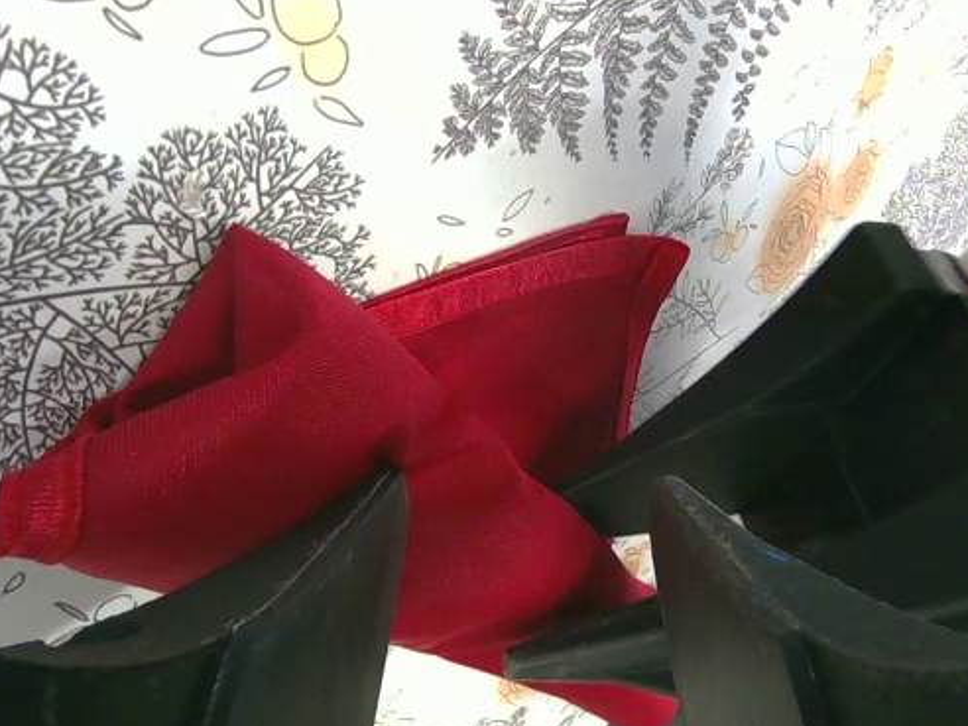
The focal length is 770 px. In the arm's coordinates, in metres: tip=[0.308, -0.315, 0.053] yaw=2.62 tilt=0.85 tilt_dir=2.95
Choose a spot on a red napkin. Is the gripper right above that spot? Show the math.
Red napkin: at (483, 378)
Going straight down, the gripper lands at: (475, 458)
Gap right in the picture: about 0.019 m
Gap up in the picture: about 0.002 m
Picture right, in the arm's axes = (cos(yaw), sin(yaw)) = (cos(2.62), sin(2.62)) = (-0.867, 0.498)
Picture up, in the arm's axes = (-sin(yaw), cos(yaw)) = (-0.498, -0.867)
Move = gap right * picture right + gap up * picture up = 0.019 * (-0.867, 0.498) + 0.002 * (-0.498, -0.867) = (-0.017, 0.008) m
Goal = tip + move = (0.308, -0.315) + (-0.017, 0.008) = (0.291, -0.307) m
Distance to move = sqrt((-0.017)^2 + 0.008^2) = 0.019 m
Lined up (within 0.02 m)? 0.019 < 0.02, so yes
